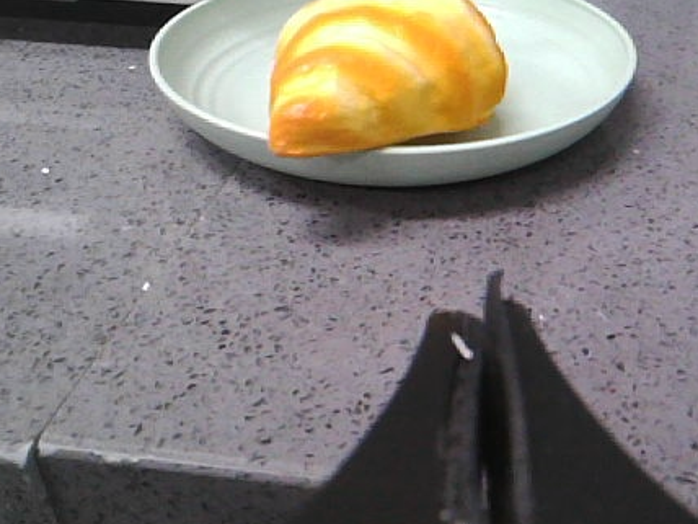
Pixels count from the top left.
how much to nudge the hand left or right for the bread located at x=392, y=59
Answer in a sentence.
For the fingers to line up with the bread located at x=392, y=59, the hand should shift 2.7 cm left.
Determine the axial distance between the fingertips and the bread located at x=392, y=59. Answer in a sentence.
The gripper's remaining advance to be level with the bread located at x=392, y=59 is 14.6 cm.
